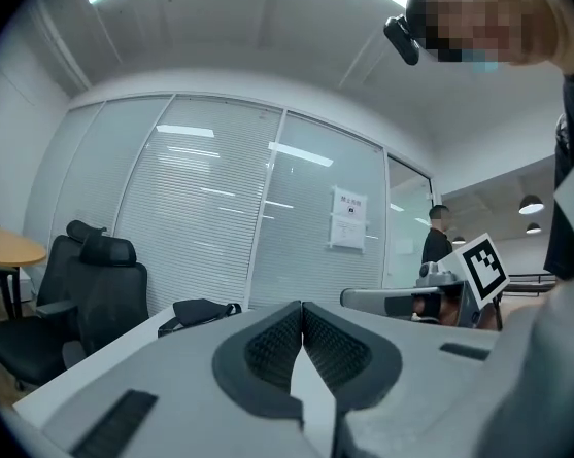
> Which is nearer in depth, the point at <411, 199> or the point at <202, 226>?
The point at <202, 226>.
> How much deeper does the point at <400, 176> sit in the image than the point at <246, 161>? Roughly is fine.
Approximately 1 foot.
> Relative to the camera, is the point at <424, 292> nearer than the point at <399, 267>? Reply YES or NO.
YES.
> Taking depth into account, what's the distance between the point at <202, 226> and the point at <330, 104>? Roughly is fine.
Approximately 5 feet.
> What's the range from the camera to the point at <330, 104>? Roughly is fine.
Approximately 4 feet.
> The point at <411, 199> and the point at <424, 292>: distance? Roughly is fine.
Approximately 6 feet.
